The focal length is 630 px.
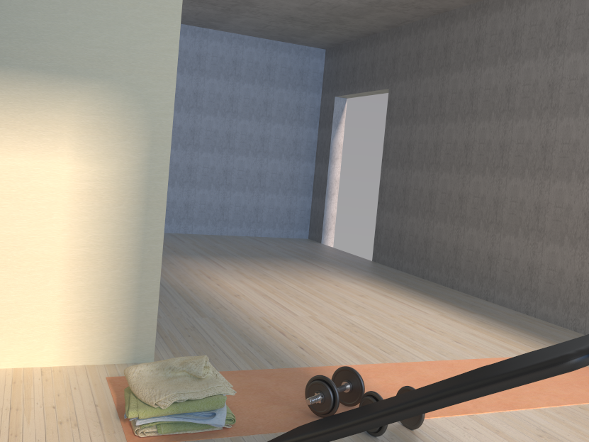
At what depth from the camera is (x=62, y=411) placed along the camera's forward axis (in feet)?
8.24

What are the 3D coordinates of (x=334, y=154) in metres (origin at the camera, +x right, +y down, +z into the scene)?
(0.57, -0.93, 8.78)

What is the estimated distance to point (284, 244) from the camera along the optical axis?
329 inches

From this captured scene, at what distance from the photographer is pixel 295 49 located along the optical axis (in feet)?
29.0

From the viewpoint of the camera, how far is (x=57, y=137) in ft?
9.51

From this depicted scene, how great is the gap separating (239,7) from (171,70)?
4301mm

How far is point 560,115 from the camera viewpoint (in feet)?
16.2

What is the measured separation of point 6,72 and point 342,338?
7.89 feet

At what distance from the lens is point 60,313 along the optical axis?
2.99m

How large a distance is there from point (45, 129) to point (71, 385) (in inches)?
45.3

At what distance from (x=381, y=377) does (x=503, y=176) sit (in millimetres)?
2906

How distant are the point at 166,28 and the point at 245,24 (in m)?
5.08

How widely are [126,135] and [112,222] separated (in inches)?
16.6

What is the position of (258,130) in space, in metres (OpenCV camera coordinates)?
(-0.51, -1.27, 8.78)

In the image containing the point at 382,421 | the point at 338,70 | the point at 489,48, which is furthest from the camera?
the point at 338,70

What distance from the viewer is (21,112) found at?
2827 millimetres

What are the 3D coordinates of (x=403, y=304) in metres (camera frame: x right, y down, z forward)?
(0.90, 0.68, 5.18)

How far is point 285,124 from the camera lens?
8.92m

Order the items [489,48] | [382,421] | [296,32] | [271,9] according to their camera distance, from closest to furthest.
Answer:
1. [382,421]
2. [489,48]
3. [271,9]
4. [296,32]

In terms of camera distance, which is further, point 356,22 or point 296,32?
point 296,32

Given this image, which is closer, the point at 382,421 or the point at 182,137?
the point at 382,421

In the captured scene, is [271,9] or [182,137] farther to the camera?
[182,137]

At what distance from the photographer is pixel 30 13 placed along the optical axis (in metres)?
2.79
